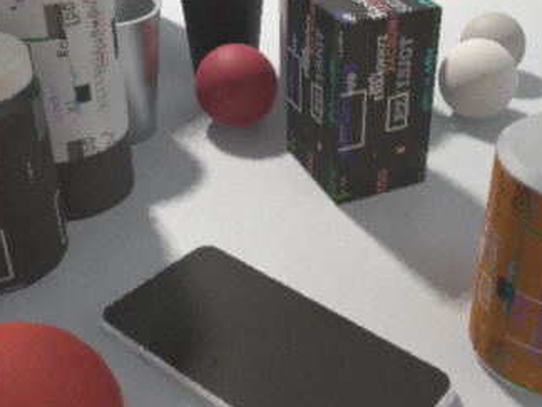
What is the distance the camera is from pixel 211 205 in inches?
18.77

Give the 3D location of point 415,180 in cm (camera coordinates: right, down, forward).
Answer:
(9.0, -1.5, 48.8)

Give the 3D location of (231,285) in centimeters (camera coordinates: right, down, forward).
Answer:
(-1.9, 4.1, 40.4)

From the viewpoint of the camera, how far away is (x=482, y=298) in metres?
0.350

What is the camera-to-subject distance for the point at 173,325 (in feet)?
1.254

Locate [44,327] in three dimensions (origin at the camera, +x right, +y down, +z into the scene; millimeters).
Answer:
(-80, 44, 297)

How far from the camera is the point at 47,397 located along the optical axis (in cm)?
27.0

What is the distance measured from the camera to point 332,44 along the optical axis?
42.4cm

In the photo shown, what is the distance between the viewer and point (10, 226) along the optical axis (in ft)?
1.282

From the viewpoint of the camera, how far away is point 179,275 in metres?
0.412

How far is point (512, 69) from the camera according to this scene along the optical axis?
0.529 metres

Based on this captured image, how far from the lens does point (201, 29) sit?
22.77 inches
